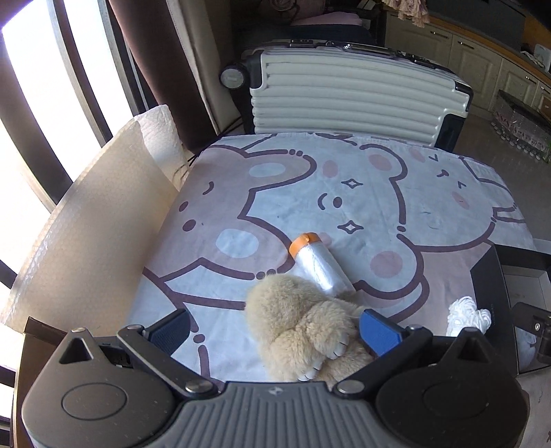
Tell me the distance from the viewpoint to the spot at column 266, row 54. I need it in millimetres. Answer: About 381 millimetres.
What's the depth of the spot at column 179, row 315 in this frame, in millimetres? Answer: The depth is 123 millimetres.
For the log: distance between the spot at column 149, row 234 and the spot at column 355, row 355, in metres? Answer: Around 0.362 metres.
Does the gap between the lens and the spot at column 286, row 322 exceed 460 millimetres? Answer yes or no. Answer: No
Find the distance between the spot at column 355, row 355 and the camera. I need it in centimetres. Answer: That's 22.1 centimetres.
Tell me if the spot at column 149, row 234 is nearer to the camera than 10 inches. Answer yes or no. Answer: No
